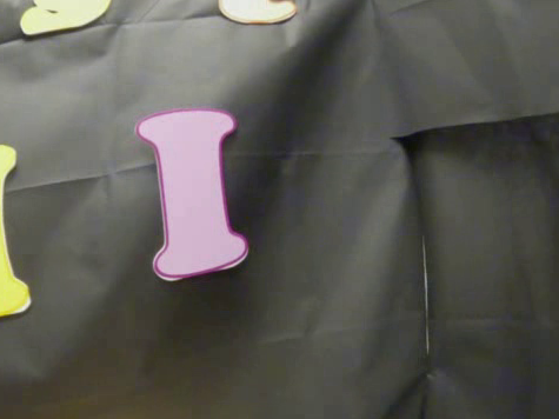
[request] Check the photo: how much farther is pixel (237, 411) than pixel (545, 281)? Use inches.
[reply] 4.4 in
[request] Tell me the distance from the viewpoint to pixel (341, 291). Use inches.
[reply] 29.4 in
[request] I'd like to know the distance between pixel (381, 64) and pixel (139, 387). Use inches.
[reply] 37.5 in
[request] What is the distance between the camera and pixel (147, 124)? Use inches.
[reply] 25.6 in
[request] Is the separation between pixel (381, 64) and the camera under 70 in?
[reply] yes
[request] Work out how far pixel (386, 184) is from the camera's viewpoint. Use inches.
[reply] 32.1 in
[request] Taking depth into account, what's the distance between pixel (341, 291) and pixel (147, 124)? Use inches.
[reply] 21.0 in
[request] Is pixel (139, 387) less than 10 in out from the lens?
[reply] no
